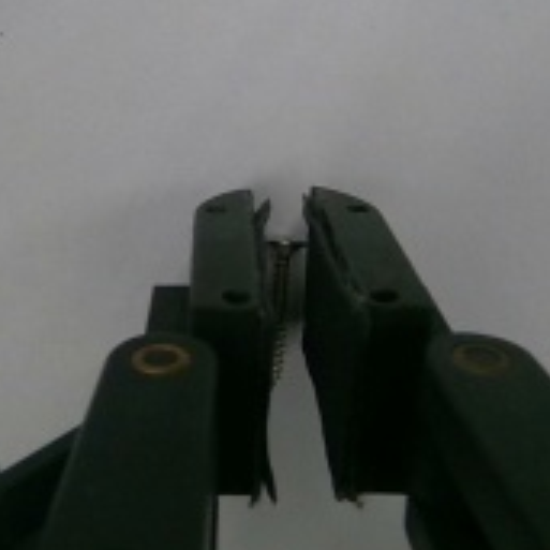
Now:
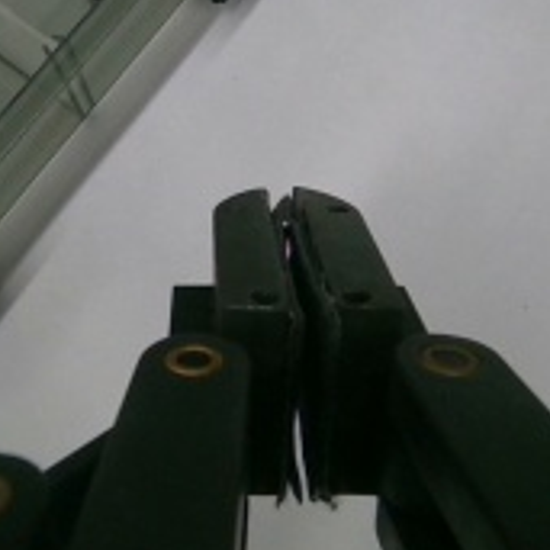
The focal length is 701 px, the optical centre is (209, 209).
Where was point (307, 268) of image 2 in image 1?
on the gripper
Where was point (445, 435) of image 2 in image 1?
on the gripper
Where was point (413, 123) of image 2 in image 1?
out of view
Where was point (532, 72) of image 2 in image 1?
out of view
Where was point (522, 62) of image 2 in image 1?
out of view
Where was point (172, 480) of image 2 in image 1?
on the gripper
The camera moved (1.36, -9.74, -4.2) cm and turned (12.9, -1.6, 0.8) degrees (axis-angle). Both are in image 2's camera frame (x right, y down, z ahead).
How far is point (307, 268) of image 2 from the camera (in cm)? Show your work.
In image 1: it moves with the camera, so can't triangulate
Depth by eye: about 8.9 cm
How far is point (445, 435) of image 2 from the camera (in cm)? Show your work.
In image 1: it moves with the camera, so can't triangulate
Depth by eye: about 6.1 cm
